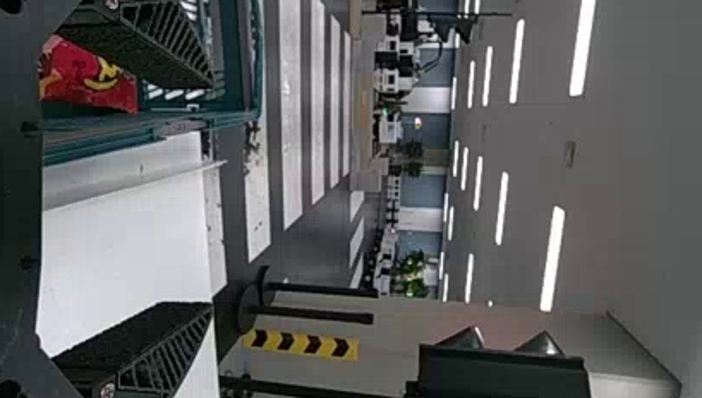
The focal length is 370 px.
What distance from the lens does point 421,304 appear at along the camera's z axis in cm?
303.6

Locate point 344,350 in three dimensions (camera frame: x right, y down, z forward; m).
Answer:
(-0.045, 0.997, 2.446)

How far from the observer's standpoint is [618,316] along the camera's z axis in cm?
275.8

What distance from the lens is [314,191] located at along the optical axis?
4.27 meters

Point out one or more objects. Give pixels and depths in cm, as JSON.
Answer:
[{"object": "red bag", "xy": [90, 78], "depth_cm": 32.7}]

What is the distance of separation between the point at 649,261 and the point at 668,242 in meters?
0.22

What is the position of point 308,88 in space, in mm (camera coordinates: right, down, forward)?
(-437, -1132, 3791)

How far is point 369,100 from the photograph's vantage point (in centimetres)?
718.2

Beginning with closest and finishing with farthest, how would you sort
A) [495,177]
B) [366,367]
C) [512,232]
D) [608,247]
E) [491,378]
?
[491,378] < [366,367] < [608,247] < [512,232] < [495,177]

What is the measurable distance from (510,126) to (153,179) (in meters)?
6.31

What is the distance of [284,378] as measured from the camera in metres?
2.58

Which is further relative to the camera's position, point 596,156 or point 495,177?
point 495,177

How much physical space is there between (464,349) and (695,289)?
58.35 inches

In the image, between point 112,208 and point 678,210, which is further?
point 678,210

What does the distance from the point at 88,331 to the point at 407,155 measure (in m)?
12.22

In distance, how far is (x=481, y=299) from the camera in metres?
7.39

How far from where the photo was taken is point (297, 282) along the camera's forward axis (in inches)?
149.74

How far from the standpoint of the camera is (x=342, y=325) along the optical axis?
2.71 meters
